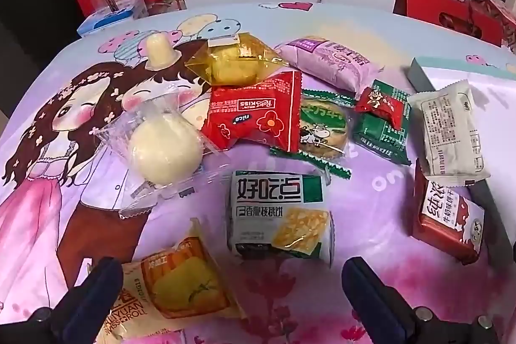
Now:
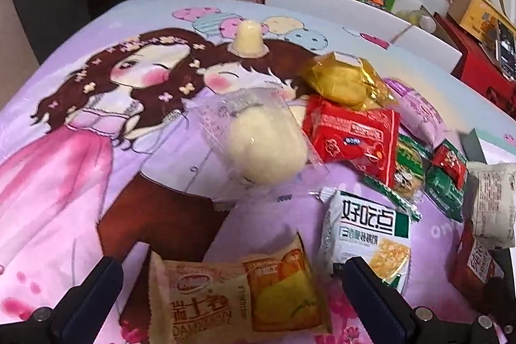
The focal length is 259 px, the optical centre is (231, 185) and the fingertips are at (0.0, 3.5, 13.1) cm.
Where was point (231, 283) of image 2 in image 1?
[130, 277]
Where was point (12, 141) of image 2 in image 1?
out of view
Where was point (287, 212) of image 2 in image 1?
[194, 205]
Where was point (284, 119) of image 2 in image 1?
[167, 121]
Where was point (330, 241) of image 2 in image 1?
[231, 224]
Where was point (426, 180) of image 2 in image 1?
[352, 131]
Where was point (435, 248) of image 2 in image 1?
[382, 202]
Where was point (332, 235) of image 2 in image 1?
[232, 217]
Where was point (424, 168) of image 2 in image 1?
[348, 119]
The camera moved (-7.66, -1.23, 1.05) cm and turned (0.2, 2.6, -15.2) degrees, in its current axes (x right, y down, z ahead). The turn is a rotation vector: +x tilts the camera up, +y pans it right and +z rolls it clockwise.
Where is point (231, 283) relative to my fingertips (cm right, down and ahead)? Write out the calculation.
Match in image 1: (130, 277)
Lens distortion: too large to triangulate
Estimated depth ~ 12.1 cm
Right of the camera ~ 0.0 cm
Down from the camera ~ 4.8 cm
From the fingertips = (right, down, depth) - fingertips = (0.0, 4.8, 12.1) - (0.0, 3.5, 13.1) = (0.0, 1.3, -1.0) cm
If I closed now, would that point be between the fingertips? maybe
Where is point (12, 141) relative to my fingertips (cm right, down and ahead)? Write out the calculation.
Match in image 1: out of view, so can't triangulate
Estimated depth ~ 20.0 cm
Right of the camera ~ -23.3 cm
Down from the camera ~ -4.6 cm
From the fingertips = (right, down, depth) - fingertips = (-23.3, -4.6, 20.0) - (0.0, 3.5, 13.1) = (-23.3, -8.1, 6.9) cm
If I closed now, would that point be between the fingertips? no
